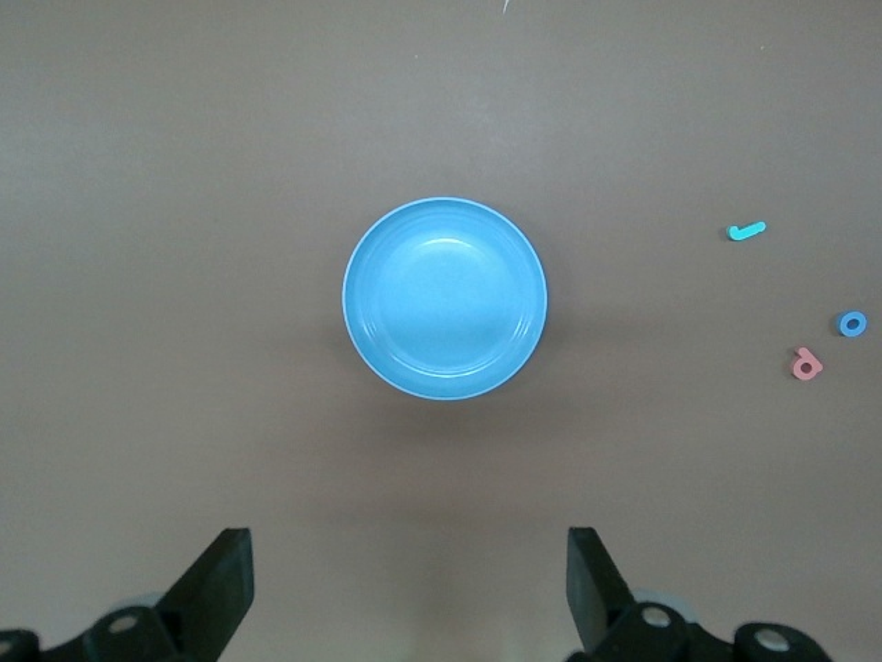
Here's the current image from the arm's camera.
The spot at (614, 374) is 0.0 cm above the table.
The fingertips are 38.7 cm off the table.
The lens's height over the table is 53.3 cm.
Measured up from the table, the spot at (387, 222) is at 1.9 cm.
